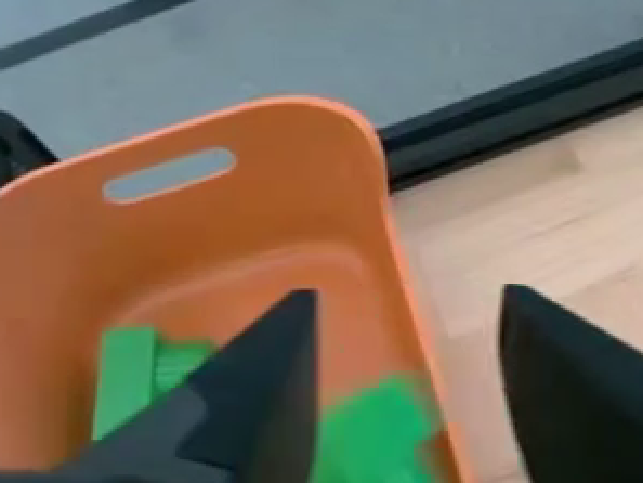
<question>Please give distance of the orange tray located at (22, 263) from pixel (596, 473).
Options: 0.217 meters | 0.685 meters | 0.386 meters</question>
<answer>0.217 meters</answer>
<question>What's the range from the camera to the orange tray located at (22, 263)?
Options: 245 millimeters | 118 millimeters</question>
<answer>245 millimeters</answer>
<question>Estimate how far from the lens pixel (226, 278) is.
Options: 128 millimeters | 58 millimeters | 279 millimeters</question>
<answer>279 millimeters</answer>
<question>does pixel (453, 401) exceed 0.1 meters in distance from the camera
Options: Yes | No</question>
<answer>Yes</answer>
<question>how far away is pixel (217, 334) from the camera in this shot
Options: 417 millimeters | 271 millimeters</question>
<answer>271 millimeters</answer>
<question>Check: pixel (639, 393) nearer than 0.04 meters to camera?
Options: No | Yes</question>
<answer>No</answer>
